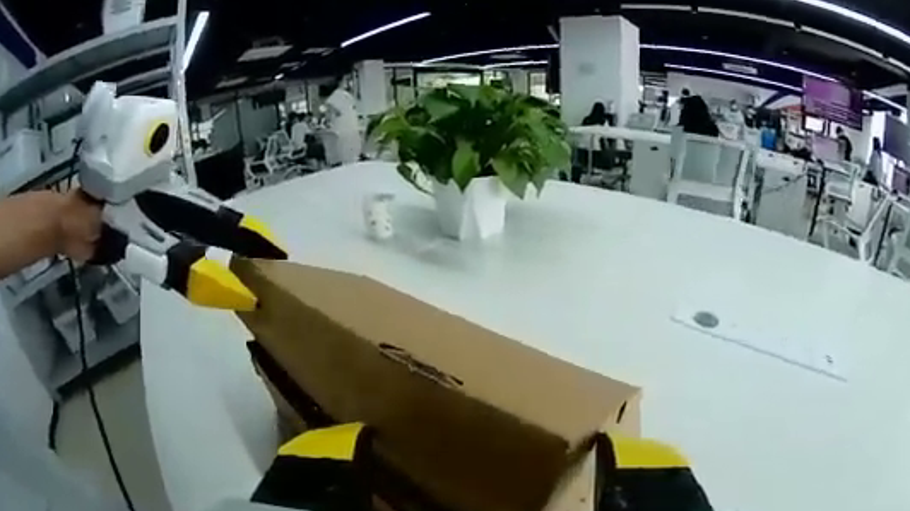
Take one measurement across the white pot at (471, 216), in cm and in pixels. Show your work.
Physical span ≈ 13.4 cm
Edge pixels: (437, 213), (505, 205)
Span in pixels = √((505 − 437)² + (213 − 205)²) = 68 px
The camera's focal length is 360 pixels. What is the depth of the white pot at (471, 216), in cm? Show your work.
Distance from the camera = focal length × physical span / span in pixels = 360 × 13.4 / 68 = 70.9 cm
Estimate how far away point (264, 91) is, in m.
5.153
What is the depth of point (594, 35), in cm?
425.0
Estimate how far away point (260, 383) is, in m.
0.341
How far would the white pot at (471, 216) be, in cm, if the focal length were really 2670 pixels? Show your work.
Distance from the camera = focal length × physical span / span in pixels = 2670 × 13.4 / 68 = 526.1 cm
